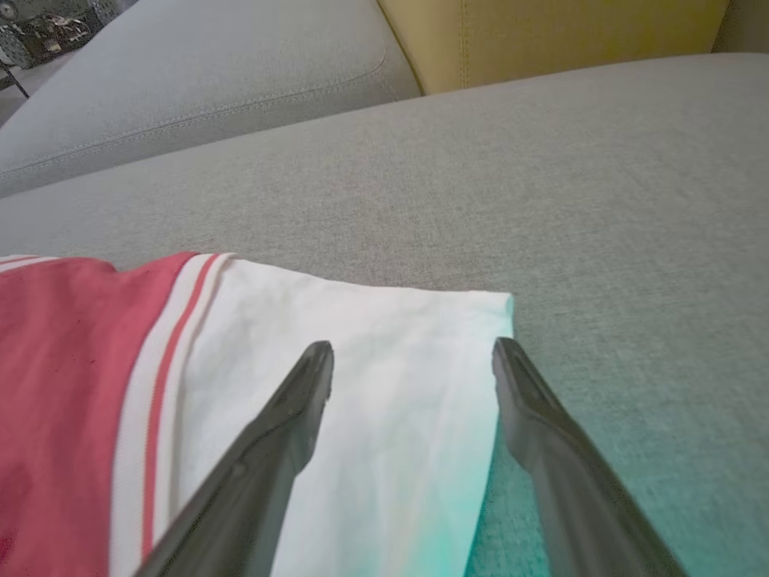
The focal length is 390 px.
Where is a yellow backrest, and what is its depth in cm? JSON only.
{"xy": [552, 36], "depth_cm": 36.8}
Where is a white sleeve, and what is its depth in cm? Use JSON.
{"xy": [375, 448], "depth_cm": 11.2}
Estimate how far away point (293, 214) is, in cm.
19.1
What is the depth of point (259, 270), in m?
0.158
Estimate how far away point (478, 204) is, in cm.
17.9
